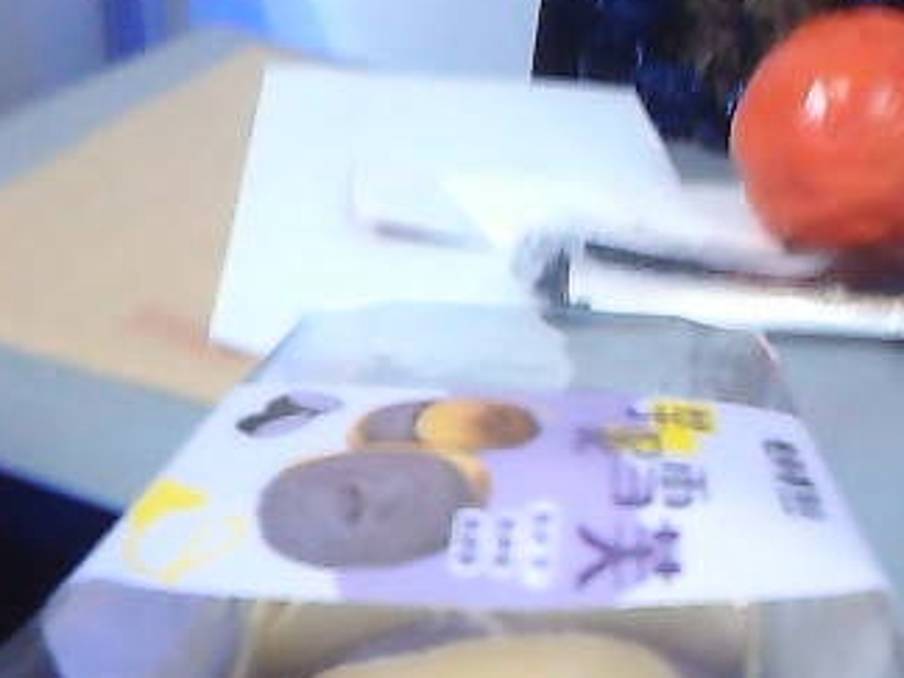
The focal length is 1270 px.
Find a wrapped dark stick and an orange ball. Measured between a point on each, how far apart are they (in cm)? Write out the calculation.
Wrapped dark stick: pixel (885, 302), depth ≈ 38.4 cm
Orange ball: pixel (855, 124), depth ≈ 38.6 cm
Offset in the image plane ≈ 5.5 cm
Depth offset = 38.6 - 38.4 = 0.2 cm
Total distance = √(offset in the image plane² + depth offset²) = √(5.5² + 0.2²) = 5.5 cm
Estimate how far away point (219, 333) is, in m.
0.34
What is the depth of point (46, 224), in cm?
38.0
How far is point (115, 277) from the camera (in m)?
0.36
